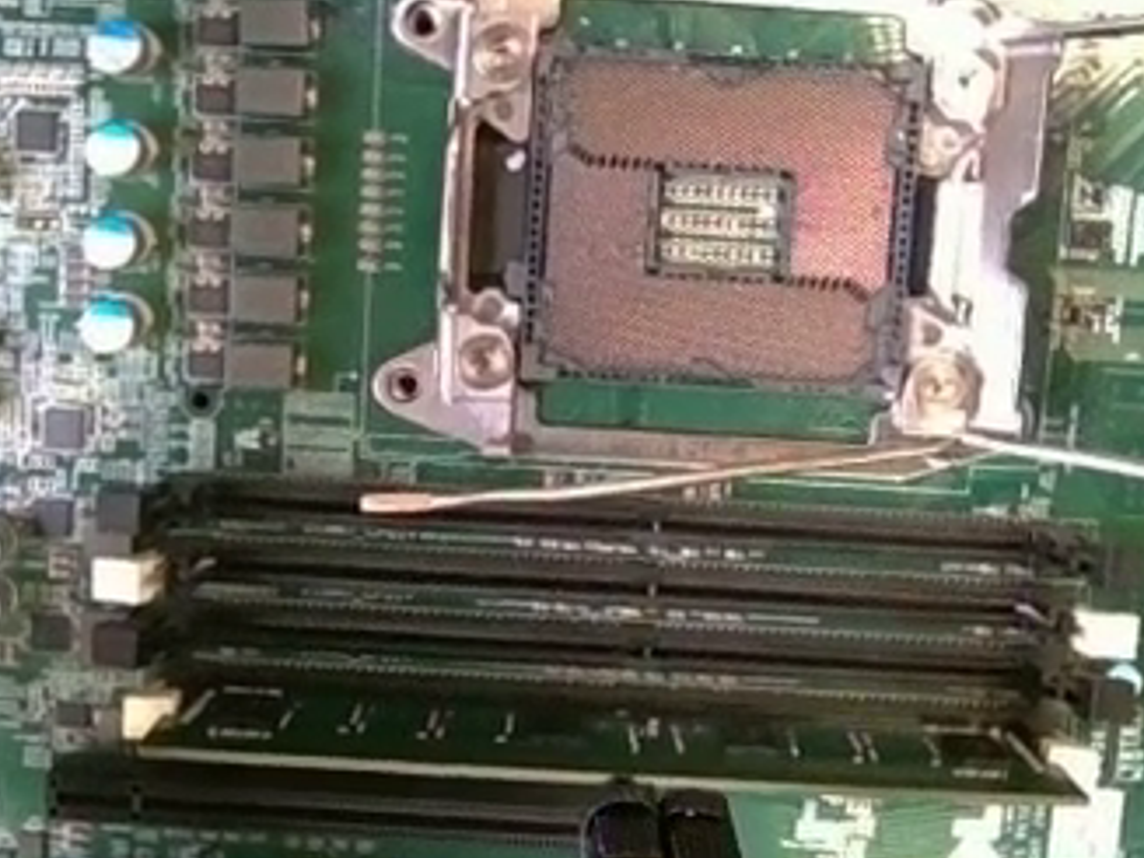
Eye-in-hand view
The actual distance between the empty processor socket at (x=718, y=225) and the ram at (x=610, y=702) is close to 7.7 centimeters.
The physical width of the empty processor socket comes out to 5.6 centimeters.
